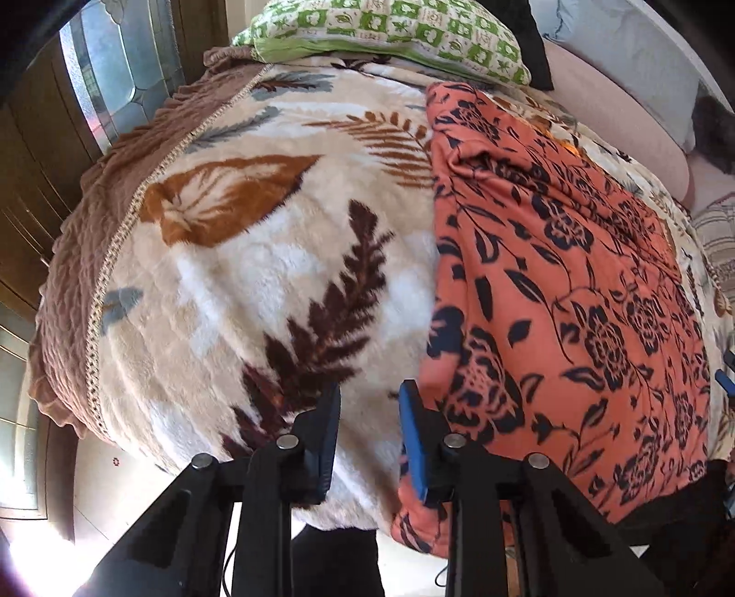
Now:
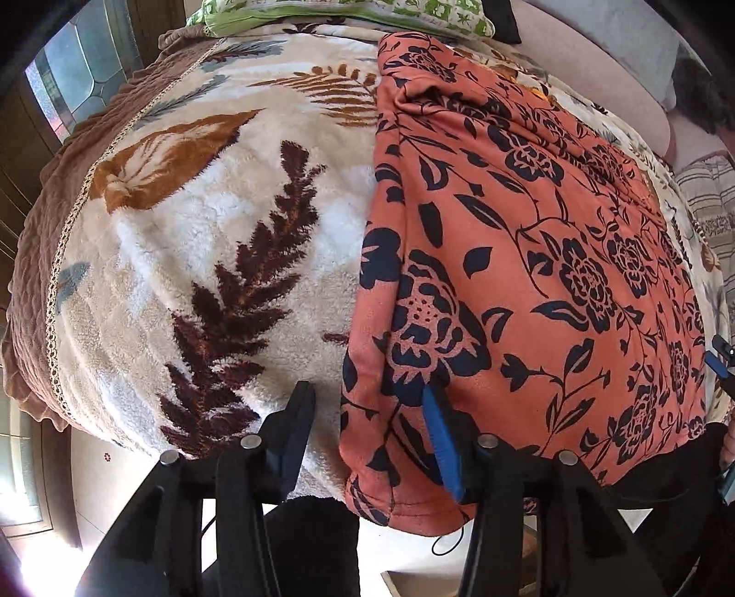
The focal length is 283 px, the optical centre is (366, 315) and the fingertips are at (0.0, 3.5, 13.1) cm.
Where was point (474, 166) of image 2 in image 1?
[520, 238]
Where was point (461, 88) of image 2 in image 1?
[509, 153]
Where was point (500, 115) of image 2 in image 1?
[540, 180]
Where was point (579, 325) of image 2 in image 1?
[597, 386]
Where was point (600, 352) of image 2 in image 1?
[612, 408]
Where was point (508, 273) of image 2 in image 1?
[543, 342]
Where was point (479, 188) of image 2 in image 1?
[523, 262]
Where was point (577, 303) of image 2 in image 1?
[597, 367]
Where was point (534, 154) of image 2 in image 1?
[570, 222]
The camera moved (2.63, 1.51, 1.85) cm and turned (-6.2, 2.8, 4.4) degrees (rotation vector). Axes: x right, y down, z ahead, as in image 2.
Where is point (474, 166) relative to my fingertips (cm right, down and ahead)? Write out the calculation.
Match in image 1: (520, 238)
Lens distortion: too large to triangulate
Estimated depth ≈ 15.5 cm
Right of the camera ≈ 7.0 cm
Down from the camera ≈ -9.7 cm
From the fingertips = (right, down, depth) - fingertips = (7.0, -9.7, 15.5) - (0.0, 3.5, 13.1) = (7.0, -13.2, 2.4) cm
Would the fingertips close on that exact spot? no
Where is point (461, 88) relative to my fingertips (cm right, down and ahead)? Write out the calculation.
Match in image 1: (509, 153)
Lens distortion: too large to triangulate
Estimated depth ≈ 17.0 cm
Right of the camera ≈ 8.0 cm
Down from the camera ≈ -19.2 cm
From the fingertips = (right, down, depth) - fingertips = (8.0, -19.2, 17.0) - (0.0, 3.5, 13.1) = (8.0, -22.7, 3.9) cm
Would the fingertips close on that exact spot? no
